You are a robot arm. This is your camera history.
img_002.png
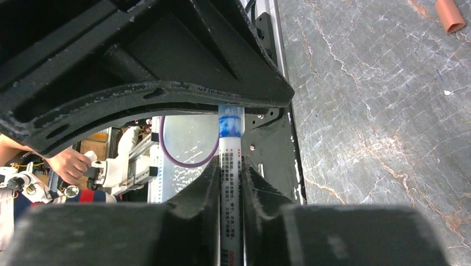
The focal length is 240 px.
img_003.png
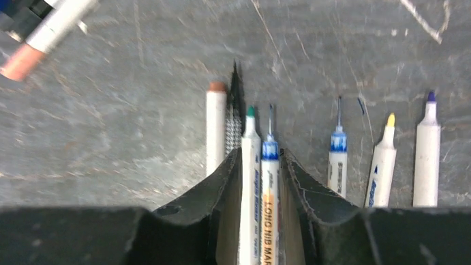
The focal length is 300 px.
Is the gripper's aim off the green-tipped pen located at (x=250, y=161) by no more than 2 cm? No
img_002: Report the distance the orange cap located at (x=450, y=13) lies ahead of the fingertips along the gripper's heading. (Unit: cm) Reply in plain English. The orange cap located at (x=450, y=13): 12.7 cm.
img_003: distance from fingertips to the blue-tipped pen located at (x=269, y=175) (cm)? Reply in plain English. It measures 3.9 cm.
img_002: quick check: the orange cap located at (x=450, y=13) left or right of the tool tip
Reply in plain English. Right!
